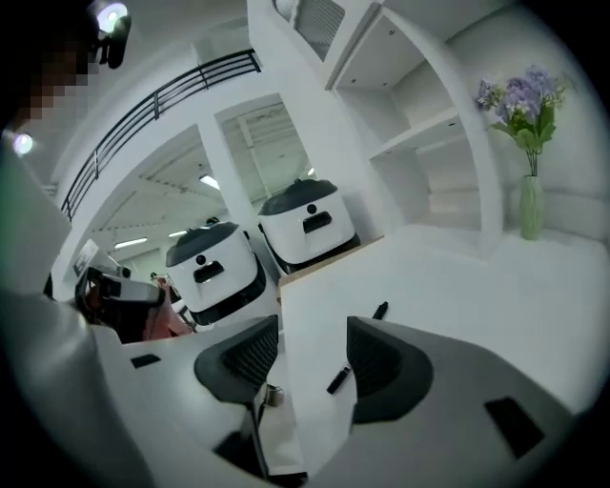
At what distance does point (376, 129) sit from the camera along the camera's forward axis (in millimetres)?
335

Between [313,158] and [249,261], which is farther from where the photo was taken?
[313,158]

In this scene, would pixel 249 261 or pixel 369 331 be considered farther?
pixel 249 261

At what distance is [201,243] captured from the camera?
2.182 ft

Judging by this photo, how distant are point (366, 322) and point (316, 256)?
0.71 metres

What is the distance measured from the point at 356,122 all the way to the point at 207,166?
3.23m

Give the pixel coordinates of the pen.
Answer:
(338, 380)

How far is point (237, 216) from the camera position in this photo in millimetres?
1352

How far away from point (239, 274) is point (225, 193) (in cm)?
99.3

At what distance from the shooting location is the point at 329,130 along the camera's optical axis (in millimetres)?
837

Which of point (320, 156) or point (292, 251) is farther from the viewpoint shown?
point (320, 156)

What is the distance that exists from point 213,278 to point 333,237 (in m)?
0.71

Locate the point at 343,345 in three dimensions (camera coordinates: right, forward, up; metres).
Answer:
(0.049, 0.168, -0.132)

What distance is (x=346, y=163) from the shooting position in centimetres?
87.2

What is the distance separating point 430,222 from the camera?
0.38 metres

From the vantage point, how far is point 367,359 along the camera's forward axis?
72 millimetres

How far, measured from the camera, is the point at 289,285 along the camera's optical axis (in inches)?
15.44

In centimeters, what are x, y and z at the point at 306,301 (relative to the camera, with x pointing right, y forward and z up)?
(-0.2, 29.3, -11.5)
